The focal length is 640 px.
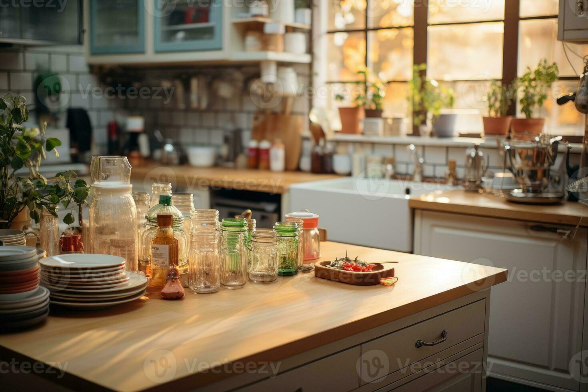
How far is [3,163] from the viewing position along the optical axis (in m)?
1.75

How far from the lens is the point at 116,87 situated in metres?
5.07

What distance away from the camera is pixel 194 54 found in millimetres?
4191

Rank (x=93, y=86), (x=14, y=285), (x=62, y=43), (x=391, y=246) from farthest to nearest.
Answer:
1. (x=93, y=86)
2. (x=62, y=43)
3. (x=391, y=246)
4. (x=14, y=285)

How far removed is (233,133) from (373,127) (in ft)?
3.66

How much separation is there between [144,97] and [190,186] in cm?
139

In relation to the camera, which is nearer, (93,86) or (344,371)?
(344,371)

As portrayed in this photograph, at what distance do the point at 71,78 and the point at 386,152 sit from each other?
2.41 metres

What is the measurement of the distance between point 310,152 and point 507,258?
5.77 feet

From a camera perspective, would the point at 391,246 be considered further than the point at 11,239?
Yes

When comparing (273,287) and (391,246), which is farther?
(391,246)

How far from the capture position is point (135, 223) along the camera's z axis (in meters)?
1.70

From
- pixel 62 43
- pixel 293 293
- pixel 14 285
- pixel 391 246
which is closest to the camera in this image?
pixel 14 285

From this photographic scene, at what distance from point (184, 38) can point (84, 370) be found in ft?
11.5

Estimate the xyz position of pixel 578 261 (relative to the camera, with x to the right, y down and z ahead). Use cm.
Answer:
(119, 27, 268)

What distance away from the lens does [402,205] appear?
3135 millimetres

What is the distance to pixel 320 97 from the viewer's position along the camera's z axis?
4312 mm

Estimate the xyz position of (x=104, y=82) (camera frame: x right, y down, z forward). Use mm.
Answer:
(-1472, -880, 4988)

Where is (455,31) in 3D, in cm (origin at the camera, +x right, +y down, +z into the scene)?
(95, -96, 377)

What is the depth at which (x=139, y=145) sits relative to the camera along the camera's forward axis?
4.91 metres

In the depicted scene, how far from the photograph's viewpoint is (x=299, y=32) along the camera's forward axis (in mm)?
4258

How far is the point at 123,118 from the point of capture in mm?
5156

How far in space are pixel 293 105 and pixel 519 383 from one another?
2315 mm
